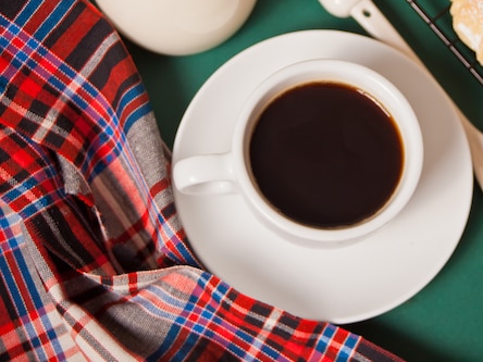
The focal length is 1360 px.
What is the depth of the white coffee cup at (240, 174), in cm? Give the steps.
Edge pixels: (172, 166), (422, 166)
Real size ≈ 12.1 cm
Size in pixels = 422 − 172 = 250 px
Distance = focal length × real size ÷ size in pixels = 1360 × 12.1 ÷ 250 = 65.8 cm
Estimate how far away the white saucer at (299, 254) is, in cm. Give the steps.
Edge pixels: (172, 177), (472, 177)
Real size ≈ 15.4 cm
Size in pixels = 472 − 172 = 300 px
Distance = focal length × real size ÷ size in pixels = 1360 × 15.4 ÷ 300 = 69.8 cm
